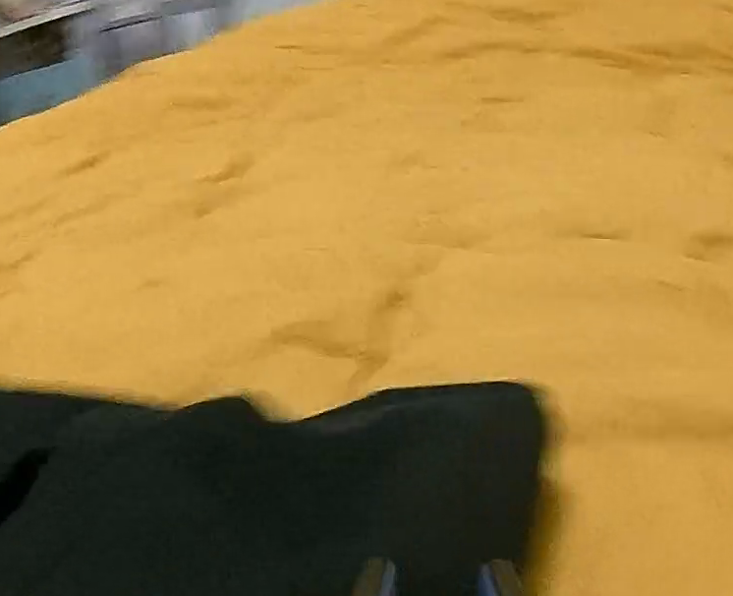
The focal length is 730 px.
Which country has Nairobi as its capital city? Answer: Nairobi is the capital of Kenya.
Between pixel 695,55 and pixel 522,115, which is nearer the lens? Answer: Pixel 522,115
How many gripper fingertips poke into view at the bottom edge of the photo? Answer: Two fingertips
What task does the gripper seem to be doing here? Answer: It seems to be handling a piece of cloth, perhaps to fold it or lay it flat.
the depth at the bedspread at 643,253 (mm)? Answer: 461 mm
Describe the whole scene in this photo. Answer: A wrinkled yellow fabric surface, which looks like a bedspread, fills most of the view. A very dark piece of cloth lies over it at the lower left, with the gripper's tips showing in front of it. The top left corner shows a blurry grey and bluish background.
